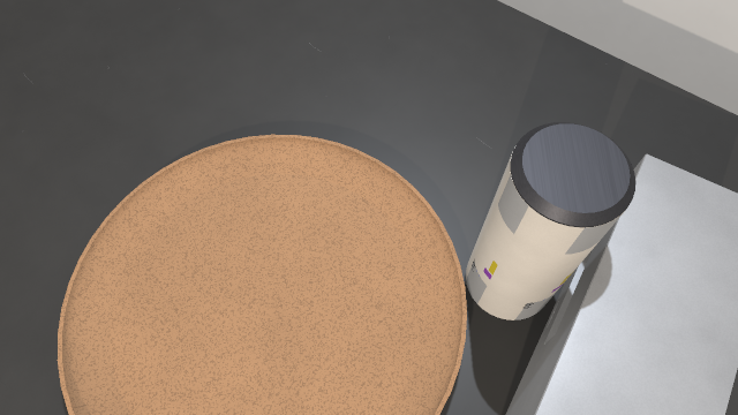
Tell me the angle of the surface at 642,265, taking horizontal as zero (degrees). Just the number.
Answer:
0
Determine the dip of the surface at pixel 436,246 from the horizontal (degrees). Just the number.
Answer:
32
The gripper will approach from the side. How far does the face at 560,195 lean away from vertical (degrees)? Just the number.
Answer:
90
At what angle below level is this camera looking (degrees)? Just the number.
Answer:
61
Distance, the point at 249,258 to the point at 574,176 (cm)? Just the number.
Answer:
21
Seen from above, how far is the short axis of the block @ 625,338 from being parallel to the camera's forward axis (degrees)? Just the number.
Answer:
59
